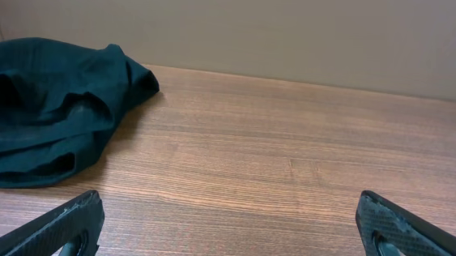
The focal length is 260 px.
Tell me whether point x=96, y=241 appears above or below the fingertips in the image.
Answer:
below
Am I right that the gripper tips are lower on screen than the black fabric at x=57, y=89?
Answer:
yes
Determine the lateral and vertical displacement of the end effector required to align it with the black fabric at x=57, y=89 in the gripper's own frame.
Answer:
25.9 cm left, 7.0 cm down
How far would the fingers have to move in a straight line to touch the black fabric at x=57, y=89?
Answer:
39.5 cm
